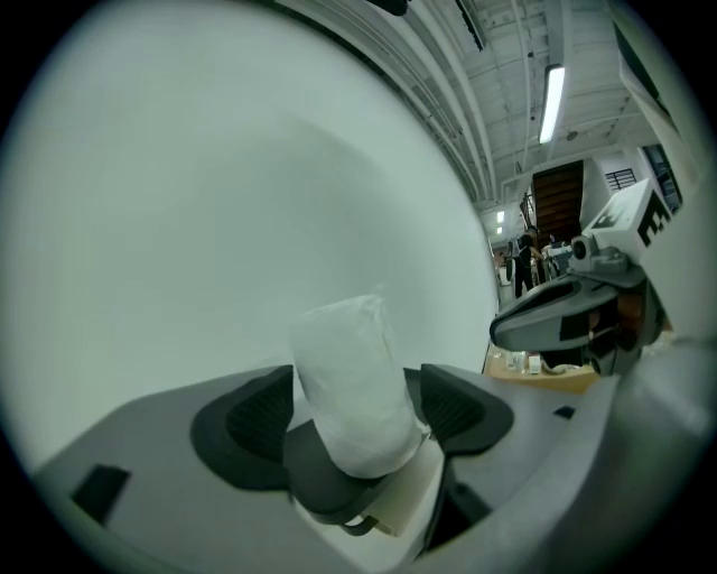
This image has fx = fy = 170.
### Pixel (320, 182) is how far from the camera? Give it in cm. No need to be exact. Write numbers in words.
nineteen centimetres

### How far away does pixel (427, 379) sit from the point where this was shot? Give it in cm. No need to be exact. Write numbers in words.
eight centimetres

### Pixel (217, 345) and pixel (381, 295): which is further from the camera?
pixel (381, 295)

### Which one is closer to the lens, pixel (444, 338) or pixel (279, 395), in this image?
pixel (279, 395)

